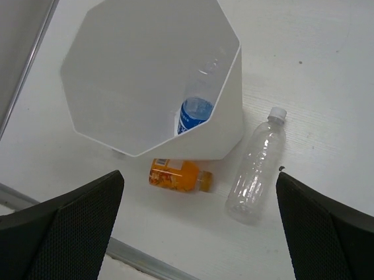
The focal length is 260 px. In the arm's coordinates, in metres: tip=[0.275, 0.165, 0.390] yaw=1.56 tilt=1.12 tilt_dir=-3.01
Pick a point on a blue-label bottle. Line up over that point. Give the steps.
Blue-label bottle: pixel (194, 111)
Going straight down, the gripper lands at: (258, 195)
Gap right in the picture ≈ -0.101 m
Gap up in the picture ≈ 0.147 m
Picture right, in the arm's axes = (cos(yaw), sin(yaw)) = (cos(1.56), sin(1.56)) = (0.011, 1.000)
Picture up, in the arm's axes = (-sin(yaw), cos(yaw)) = (-1.000, 0.011)
Move = gap right × picture right + gap up × picture up = -0.101 × (0.011, 1.000) + 0.147 × (-1.000, 0.011) = (-0.148, -0.099) m
Goal = tip + move = (0.275, 0.165) + (-0.148, -0.099) = (0.127, 0.066) m
Distance to move = √((-0.148)² + (-0.099)²) = 0.178 m
Lined up before the move (within 0.02 m)? 0.178 ≥ 0.02, so no
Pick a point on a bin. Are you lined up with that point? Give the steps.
Bin: pixel (147, 71)
Going straight down, the gripper lands at: (258, 195)
Gap right in the picture ≈ -0.160 m
Gap up in the picture ≈ 0.195 m
Picture right, in the arm's axes = (cos(yaw), sin(yaw)) = (cos(1.56), sin(1.56)) = (0.011, 1.000)
Picture up, in the arm's axes = (-sin(yaw), cos(yaw)) = (-1.000, 0.011)
Move = gap right × picture right + gap up × picture up = -0.160 × (0.011, 1.000) + 0.195 × (-1.000, 0.011) = (-0.197, -0.158) m
Goal = tip + move = (0.275, 0.165) + (-0.197, -0.158) = (0.078, 0.007) m
Distance to move = √((-0.197)² + (-0.158)²) = 0.253 m
Lined up (within 0.02 m)? 0.253 ≥ 0.02, so no
